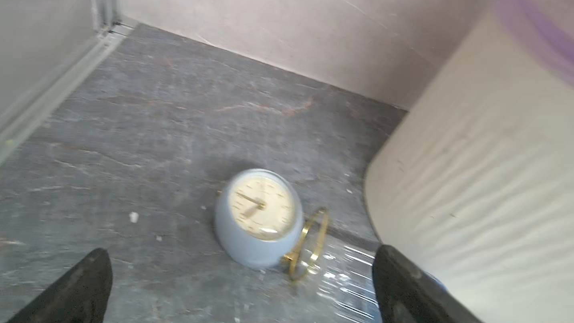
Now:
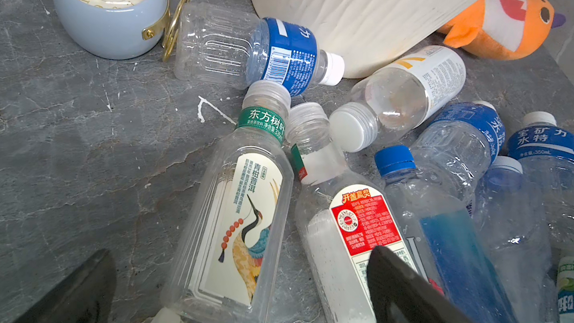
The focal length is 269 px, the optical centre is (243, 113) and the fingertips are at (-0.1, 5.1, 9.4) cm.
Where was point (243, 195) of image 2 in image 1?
out of view
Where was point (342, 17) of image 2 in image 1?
[485, 280]
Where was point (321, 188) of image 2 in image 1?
out of view
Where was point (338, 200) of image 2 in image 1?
out of view
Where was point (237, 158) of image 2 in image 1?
out of view
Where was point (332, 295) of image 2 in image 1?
out of view
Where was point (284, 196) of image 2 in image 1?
out of view
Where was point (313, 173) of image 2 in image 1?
out of view
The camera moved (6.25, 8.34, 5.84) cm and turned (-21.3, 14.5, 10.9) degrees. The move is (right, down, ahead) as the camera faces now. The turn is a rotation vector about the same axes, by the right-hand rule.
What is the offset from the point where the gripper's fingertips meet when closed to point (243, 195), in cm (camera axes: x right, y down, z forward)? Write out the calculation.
In image 1: out of view, so can't triangulate
Estimated depth ≈ 16.2 cm
Right of the camera ≈ 0.0 cm
Down from the camera ≈ 4.6 cm
From the fingertips = (right, down, depth) - fingertips = (0.0, 4.6, 16.2) - (-0.1, 5.1, 9.4) = (0.1, -0.5, 6.8) cm
Would closing now pinch that exact spot? no
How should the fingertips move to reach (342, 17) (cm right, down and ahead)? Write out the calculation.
In image 1: (485, 280)
Lens distortion: small, but non-square pixels can throw off triangulation
Estimated depth ≈ 25.1 cm
Right of the camera ≈ 9.2 cm
Down from the camera ≈ -8.4 cm
From the fingertips = (right, down, depth) - fingertips = (9.2, -8.4, 25.1) - (-0.1, 5.1, 9.4) = (9.3, -13.5, 15.7) cm
Would closing now pinch that exact spot? no
